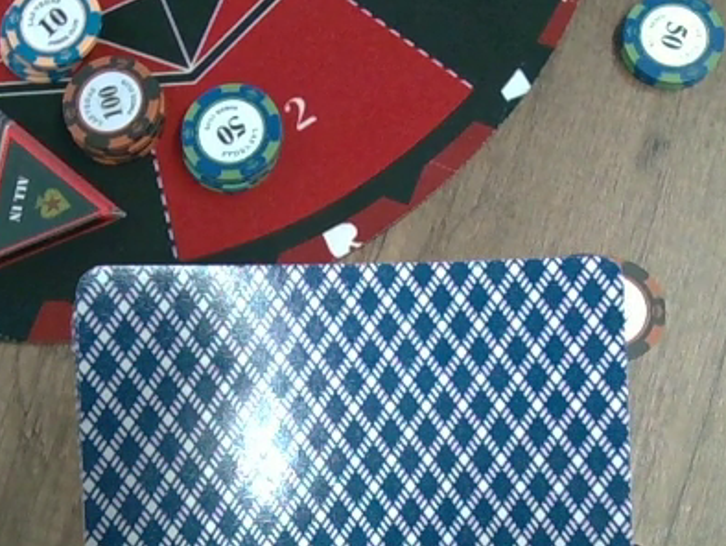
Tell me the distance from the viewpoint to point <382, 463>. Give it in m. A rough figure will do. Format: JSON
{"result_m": 0.08}
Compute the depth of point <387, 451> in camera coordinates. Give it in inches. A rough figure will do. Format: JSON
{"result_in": 3}
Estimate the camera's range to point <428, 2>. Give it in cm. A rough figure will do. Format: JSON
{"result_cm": 31}
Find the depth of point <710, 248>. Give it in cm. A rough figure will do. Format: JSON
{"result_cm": 28}
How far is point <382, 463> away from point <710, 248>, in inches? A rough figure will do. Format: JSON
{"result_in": 10}
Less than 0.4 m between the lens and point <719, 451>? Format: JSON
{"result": true}
